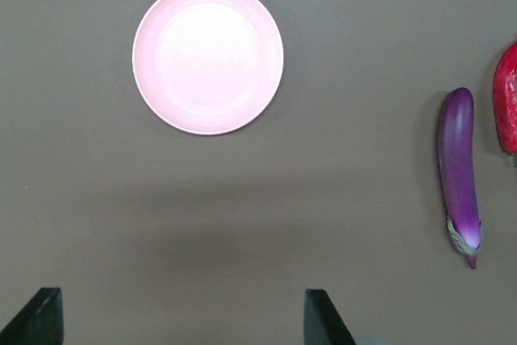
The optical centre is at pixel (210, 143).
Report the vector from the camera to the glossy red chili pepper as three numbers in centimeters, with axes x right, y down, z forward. (39.7, -2.3, 53.6)
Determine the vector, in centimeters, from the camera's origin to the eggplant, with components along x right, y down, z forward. (31.8, -1.6, 52.8)
